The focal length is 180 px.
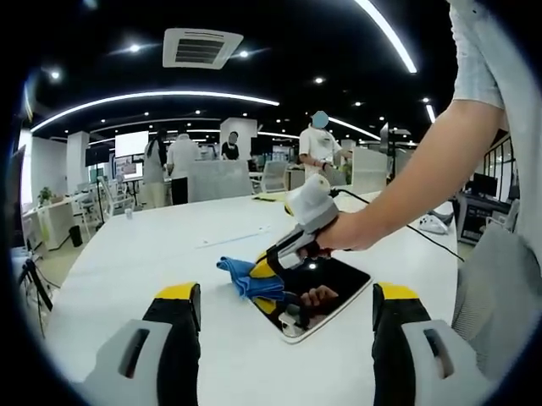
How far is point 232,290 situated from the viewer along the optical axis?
0.308 metres

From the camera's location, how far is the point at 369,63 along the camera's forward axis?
7.004 feet

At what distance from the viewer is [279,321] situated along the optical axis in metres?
0.232

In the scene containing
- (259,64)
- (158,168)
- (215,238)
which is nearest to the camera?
(215,238)

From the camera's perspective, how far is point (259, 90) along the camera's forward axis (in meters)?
3.649

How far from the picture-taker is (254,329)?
0.726 ft

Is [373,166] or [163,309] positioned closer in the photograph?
[163,309]

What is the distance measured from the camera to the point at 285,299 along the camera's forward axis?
286 mm

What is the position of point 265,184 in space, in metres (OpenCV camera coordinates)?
(-0.266, -0.339, 2.823)

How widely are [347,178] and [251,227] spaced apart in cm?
146.1

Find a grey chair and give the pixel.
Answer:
[500, 279]

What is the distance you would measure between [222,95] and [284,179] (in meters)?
2.647

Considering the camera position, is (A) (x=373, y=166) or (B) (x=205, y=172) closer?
(B) (x=205, y=172)

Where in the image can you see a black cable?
(429, 239)

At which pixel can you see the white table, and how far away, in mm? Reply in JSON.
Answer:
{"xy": [153, 245], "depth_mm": 448}

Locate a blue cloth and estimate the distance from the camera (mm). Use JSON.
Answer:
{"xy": [242, 276], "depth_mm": 292}

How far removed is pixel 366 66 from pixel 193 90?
368.2 centimetres

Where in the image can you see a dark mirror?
[334,283]

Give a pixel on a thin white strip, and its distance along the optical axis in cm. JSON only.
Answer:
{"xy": [233, 240], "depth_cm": 52.7}

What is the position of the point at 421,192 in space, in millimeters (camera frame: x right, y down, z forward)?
(171, -17, 173)

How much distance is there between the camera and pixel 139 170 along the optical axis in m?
2.162

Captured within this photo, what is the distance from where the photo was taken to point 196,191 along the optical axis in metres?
1.085

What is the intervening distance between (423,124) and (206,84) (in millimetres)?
6200
